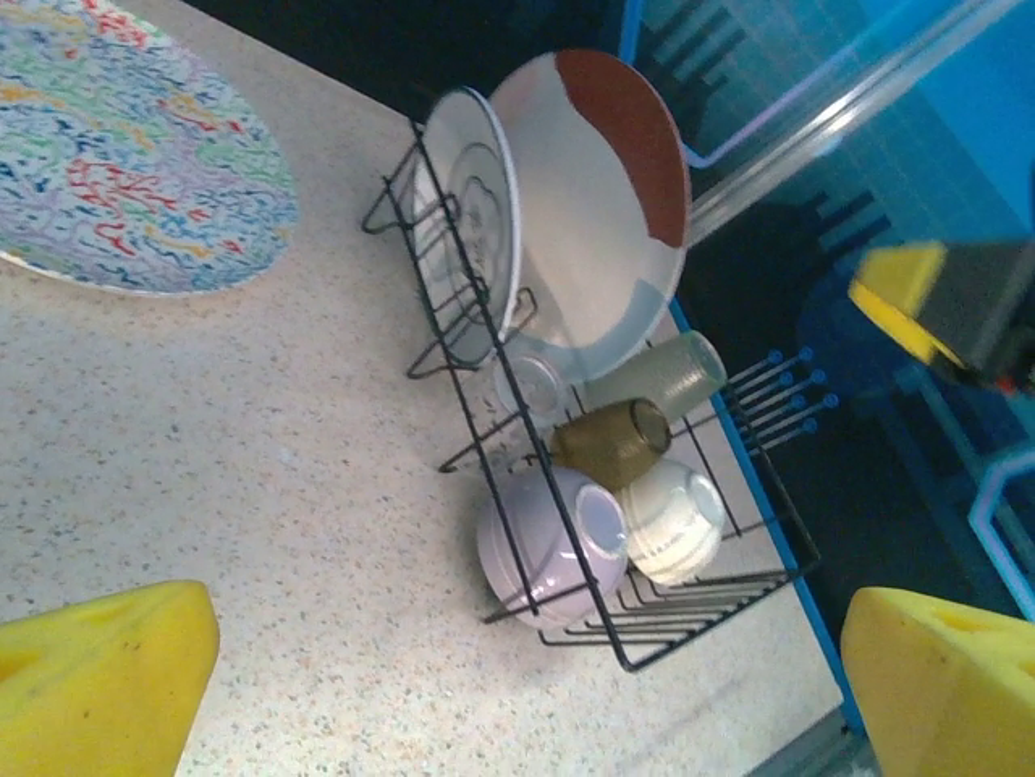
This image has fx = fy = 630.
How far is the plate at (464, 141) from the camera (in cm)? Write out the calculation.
True size ≈ 19.4 cm
Edges: (460, 89), (474, 366)
Size in pixels = √((474 - 460)² + (366 - 89)²) = 277 px
Depth = focal length · true size / size in pixels = 630 · 19.4 / 277 = 44.1 cm
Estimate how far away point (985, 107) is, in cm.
75.3
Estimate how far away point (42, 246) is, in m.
0.331
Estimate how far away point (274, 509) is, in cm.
36.3
